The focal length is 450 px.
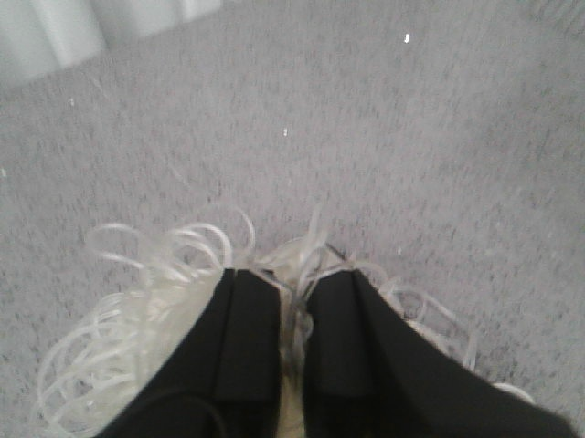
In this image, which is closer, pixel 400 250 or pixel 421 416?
pixel 421 416

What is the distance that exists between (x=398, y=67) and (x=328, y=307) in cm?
36.0

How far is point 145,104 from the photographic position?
1.241 ft

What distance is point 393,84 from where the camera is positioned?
401 millimetres

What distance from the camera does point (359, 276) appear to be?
11.0cm

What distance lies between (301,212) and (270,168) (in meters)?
0.047

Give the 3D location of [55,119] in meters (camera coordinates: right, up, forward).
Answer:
(-0.192, 0.064, 0.365)

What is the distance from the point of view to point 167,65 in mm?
414

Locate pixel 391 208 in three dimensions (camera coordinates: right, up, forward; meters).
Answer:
(0.069, -0.007, 0.314)

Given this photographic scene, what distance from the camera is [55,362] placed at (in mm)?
245

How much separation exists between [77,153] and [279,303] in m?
0.297

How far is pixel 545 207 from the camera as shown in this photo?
31.7cm

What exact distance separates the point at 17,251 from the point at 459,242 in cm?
28.6

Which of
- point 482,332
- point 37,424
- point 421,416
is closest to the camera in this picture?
point 421,416

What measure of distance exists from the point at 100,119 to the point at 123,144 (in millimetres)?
38

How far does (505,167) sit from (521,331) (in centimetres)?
13.2

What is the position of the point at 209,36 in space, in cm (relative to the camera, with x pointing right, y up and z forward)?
(-8.2, 15.9, 44.3)

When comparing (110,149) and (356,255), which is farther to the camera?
(110,149)

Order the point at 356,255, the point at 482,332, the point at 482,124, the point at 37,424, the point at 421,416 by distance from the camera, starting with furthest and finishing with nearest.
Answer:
the point at 482,124, the point at 356,255, the point at 482,332, the point at 37,424, the point at 421,416

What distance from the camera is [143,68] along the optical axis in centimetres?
40.9

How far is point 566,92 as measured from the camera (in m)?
0.396

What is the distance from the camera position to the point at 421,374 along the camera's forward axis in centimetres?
7.3

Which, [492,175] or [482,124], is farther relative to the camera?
[482,124]
